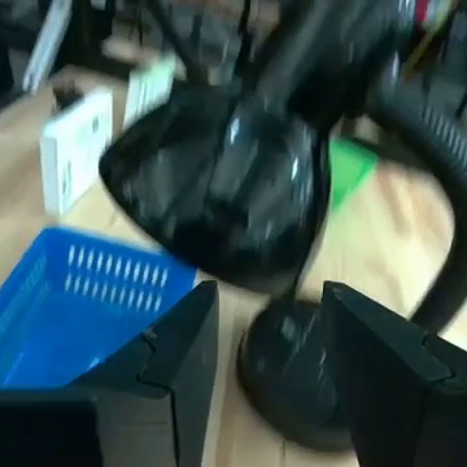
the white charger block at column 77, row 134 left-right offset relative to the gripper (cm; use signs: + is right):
-16.2
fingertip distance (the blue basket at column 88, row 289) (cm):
25.0
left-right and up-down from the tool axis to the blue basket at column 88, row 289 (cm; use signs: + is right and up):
(-12.6, -10.1)
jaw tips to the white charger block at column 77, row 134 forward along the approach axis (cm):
30.2
